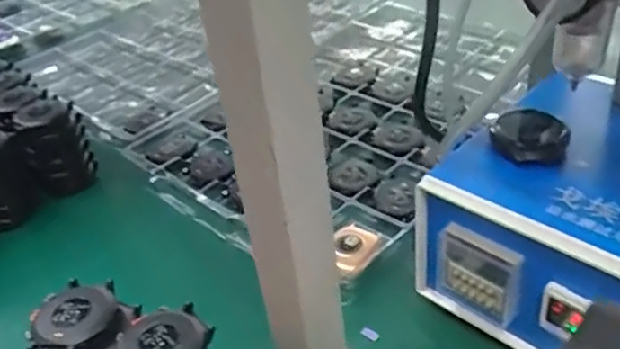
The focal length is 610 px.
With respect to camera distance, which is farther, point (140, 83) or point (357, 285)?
point (140, 83)

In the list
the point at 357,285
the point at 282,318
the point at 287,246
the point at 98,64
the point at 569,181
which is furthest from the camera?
the point at 98,64

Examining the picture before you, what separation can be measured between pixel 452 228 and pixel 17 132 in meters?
0.394

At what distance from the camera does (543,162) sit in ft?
1.210

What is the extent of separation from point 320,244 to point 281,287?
2.9 cm

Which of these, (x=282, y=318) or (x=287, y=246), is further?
(x=282, y=318)

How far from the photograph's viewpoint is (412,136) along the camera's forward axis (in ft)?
1.902

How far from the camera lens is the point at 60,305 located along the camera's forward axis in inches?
14.09

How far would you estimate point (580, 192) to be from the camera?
1.143ft

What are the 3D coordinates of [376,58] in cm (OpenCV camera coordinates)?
(8.1, -14.1, 74.5)

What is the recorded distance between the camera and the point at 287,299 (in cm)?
30.8

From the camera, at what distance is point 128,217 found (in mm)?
607

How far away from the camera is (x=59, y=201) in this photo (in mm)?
561

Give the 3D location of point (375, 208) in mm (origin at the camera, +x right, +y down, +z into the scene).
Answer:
(54, 28, 511)

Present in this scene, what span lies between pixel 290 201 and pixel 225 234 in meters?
0.262

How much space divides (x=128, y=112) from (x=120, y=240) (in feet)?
0.509

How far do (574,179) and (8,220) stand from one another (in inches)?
18.20

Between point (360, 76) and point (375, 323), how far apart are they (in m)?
0.344

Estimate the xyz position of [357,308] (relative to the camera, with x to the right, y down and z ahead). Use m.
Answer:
(0.034, 0.096, 0.438)

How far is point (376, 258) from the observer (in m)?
0.457

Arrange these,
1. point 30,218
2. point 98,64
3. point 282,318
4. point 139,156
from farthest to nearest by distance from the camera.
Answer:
point 98,64
point 139,156
point 30,218
point 282,318

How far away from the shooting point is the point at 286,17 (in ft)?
0.771
